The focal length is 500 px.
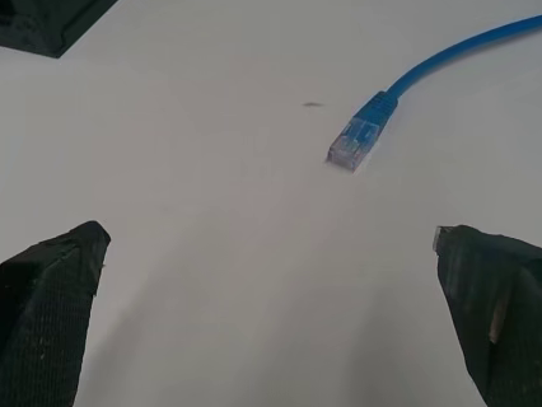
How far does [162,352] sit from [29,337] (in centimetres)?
8.2

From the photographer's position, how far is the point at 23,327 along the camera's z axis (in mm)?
63

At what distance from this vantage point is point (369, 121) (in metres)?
0.196

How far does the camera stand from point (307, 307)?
153mm

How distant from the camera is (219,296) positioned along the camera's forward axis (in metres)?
0.157

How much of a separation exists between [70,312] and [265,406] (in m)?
0.071

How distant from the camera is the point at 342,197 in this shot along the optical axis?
0.597 ft

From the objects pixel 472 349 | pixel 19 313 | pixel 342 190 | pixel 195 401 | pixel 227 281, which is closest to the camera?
pixel 19 313

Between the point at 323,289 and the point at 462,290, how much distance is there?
0.218ft

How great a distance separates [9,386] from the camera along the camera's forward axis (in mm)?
60

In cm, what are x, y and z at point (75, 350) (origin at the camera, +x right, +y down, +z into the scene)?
(-3.4, 2.6, 8.4)

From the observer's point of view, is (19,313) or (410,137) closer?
(19,313)

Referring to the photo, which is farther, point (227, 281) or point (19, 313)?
point (227, 281)

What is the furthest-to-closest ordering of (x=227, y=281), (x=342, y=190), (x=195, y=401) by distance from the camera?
1. (x=342, y=190)
2. (x=227, y=281)
3. (x=195, y=401)

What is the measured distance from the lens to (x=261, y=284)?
0.160 metres

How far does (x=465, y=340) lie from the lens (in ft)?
0.303

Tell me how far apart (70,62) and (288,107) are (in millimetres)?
117

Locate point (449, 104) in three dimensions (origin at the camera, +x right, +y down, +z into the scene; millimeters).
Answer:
(72, -40, 209)

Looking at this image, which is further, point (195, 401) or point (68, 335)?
point (195, 401)

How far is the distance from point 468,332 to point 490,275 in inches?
0.52

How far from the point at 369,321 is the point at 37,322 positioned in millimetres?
100

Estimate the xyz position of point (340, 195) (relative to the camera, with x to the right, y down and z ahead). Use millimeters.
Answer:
(25, -3, 183)

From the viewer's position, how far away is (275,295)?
0.157 meters
